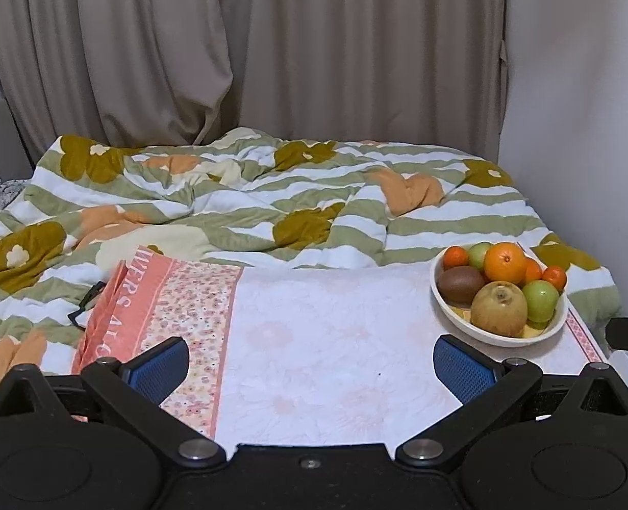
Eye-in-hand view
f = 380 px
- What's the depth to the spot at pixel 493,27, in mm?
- 1196 mm
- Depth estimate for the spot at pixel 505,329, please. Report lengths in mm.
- 394 mm
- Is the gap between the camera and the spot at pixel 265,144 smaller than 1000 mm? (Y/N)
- N
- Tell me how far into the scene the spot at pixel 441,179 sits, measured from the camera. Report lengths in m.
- 1.120 m
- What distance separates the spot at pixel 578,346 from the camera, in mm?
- 406 mm
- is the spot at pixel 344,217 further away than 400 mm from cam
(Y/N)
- Y
